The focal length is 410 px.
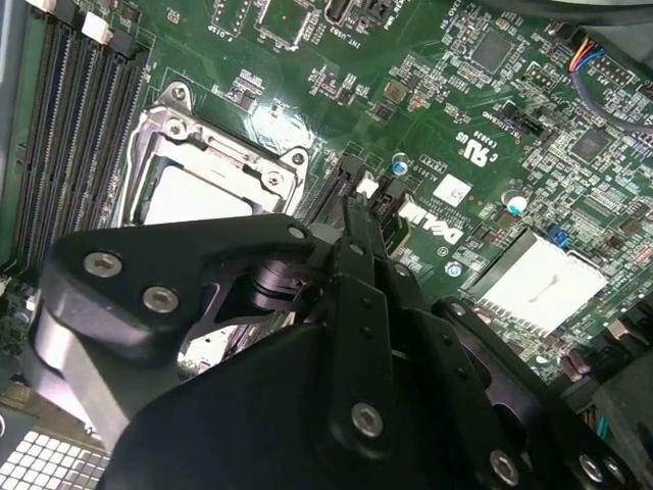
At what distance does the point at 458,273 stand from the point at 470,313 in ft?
0.253

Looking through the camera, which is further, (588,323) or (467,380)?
(588,323)

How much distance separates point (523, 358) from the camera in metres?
0.228

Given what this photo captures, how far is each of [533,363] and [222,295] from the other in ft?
0.656

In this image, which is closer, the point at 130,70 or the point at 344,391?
the point at 344,391

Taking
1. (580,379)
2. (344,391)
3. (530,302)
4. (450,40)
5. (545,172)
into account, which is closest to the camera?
(344,391)

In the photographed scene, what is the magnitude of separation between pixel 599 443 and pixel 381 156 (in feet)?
0.407

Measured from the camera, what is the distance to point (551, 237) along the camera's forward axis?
7.26 inches

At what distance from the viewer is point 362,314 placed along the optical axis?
0.300 feet

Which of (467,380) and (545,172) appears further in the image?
(545,172)

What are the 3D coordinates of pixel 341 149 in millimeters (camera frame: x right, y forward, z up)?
(7, 175, 40)

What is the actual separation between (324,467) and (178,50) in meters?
0.158

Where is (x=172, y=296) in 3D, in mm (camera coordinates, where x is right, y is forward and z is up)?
(-28, 75, -10)

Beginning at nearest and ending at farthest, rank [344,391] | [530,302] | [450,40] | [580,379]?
[344,391]
[450,40]
[530,302]
[580,379]

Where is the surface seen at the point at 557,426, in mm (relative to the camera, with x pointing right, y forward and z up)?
(53, 90, -42)

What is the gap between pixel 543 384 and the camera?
104 millimetres

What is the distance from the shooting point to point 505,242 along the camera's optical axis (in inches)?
7.56

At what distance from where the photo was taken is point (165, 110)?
167mm

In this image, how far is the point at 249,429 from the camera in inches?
2.44

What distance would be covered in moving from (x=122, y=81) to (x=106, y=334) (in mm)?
132

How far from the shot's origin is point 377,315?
0.094 metres

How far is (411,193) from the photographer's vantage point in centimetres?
17.1

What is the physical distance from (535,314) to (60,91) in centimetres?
23.8
